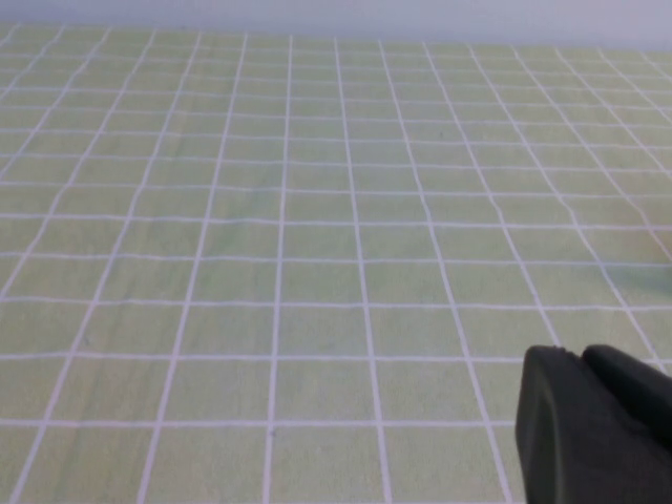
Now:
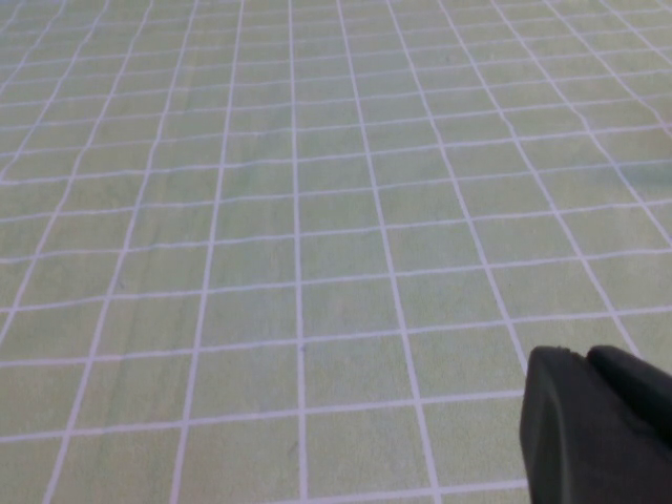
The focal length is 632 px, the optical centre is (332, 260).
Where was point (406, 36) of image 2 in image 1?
[402, 106]
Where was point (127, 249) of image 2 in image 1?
[97, 301]
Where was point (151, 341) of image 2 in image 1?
[112, 409]
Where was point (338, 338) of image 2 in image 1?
[311, 424]
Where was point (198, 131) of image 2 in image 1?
[186, 181]
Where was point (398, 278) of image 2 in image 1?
[377, 363]
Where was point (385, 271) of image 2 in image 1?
[365, 353]
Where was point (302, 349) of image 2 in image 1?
[272, 433]
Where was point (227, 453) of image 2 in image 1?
out of view
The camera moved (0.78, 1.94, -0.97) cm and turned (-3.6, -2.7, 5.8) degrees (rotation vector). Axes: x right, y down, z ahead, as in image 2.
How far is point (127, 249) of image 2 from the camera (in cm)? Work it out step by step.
Same point in image 1: (97, 301)
Lens distortion: small
Corrected for the turn = (97, 301) rotated by (3.6, 2.7, -5.8) degrees = (134, 283)
Parallax in y = 283 - 249 = 34 px
Pixels from centre = 283 - 260 = 23 px
Depth = (focal length * move down - pixels from centre * move ahead) / parallax = (632 * 1.94 - 23 * (-0.97)) / 34 = (1226.08 - (-22.31)) / 34 = 1248.39 / 34 = 36.7 cm
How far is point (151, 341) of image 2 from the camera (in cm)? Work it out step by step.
Same point in image 1: (112, 409)
Lens distortion: small
Corrected for the turn = (112, 409) rotated by (3.6, 2.7, -5.8) degrees = (161, 385)
Parallax in y = 385 - 341 = 44 px
Pixels from centre = 385 - 260 = 125 px
Depth = (focal length * move down - pixels from centre * move ahead) / parallax = (632 * 1.94 - 125 * (-0.97)) / 44 = (1226.08 - (-121.25)) / 44 = 1347.33 / 44 = 30.6 cm
